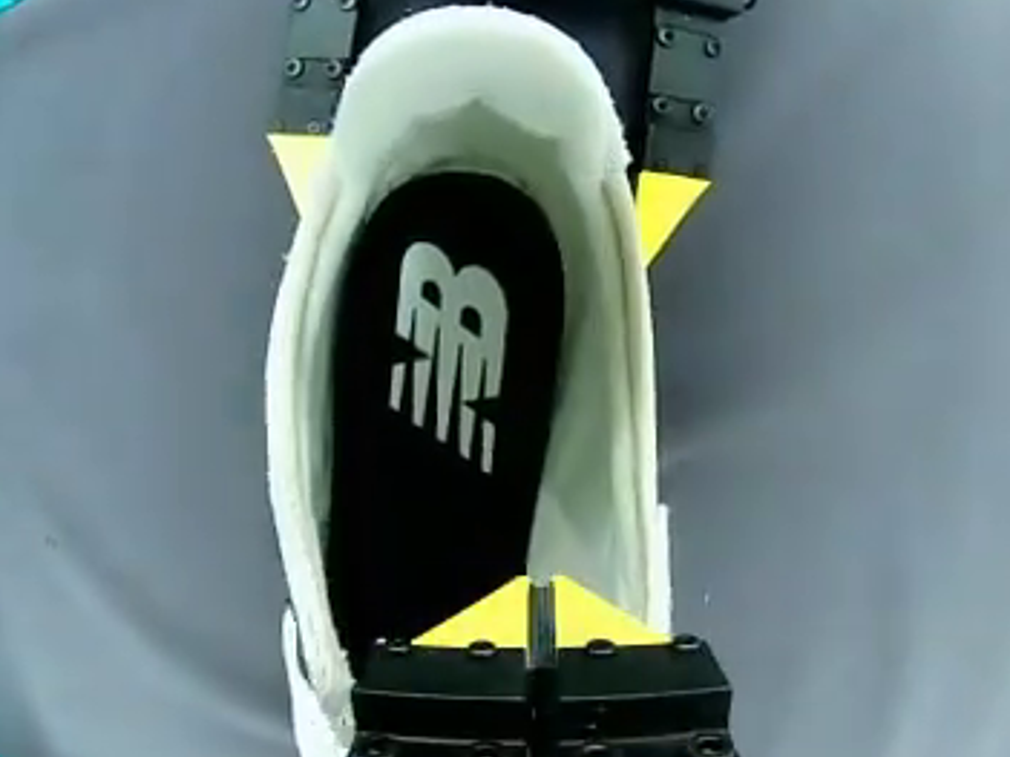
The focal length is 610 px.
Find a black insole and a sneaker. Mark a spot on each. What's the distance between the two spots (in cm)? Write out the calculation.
Black insole: pixel (450, 292), depth: about 15.3 cm
Sneaker: pixel (464, 436), depth: about 15.6 cm
Gap across the image: about 3.7 cm
Depth gap = 15.6 - 15.3 = 0.3 cm
Distance = sqrt(gap across the image^2 + depth gap^2) = sqrt(3.7^2 + 0.3^2) = 3.7 cm
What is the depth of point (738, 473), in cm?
20.7
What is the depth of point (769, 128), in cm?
20.3
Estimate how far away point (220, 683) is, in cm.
18.9
